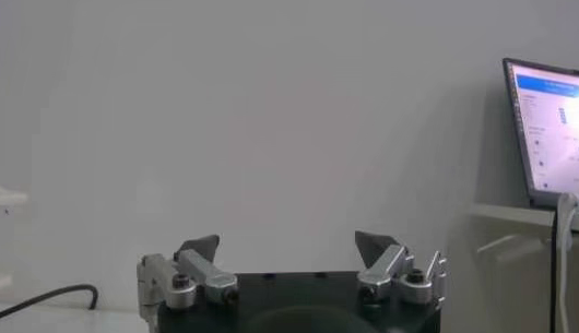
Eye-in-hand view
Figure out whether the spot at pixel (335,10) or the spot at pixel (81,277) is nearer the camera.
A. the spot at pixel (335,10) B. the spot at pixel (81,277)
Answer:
B. the spot at pixel (81,277)
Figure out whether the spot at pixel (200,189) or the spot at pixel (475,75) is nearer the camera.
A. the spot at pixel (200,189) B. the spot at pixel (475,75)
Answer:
A. the spot at pixel (200,189)
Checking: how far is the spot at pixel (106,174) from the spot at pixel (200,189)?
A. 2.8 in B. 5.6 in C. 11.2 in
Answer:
B. 5.6 in
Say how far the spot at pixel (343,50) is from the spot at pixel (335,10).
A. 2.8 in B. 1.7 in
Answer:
A. 2.8 in
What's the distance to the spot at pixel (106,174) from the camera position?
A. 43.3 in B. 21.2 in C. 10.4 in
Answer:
B. 21.2 in
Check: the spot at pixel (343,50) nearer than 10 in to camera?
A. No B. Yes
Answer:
A. No
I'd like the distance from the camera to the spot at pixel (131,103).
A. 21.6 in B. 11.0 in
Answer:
A. 21.6 in
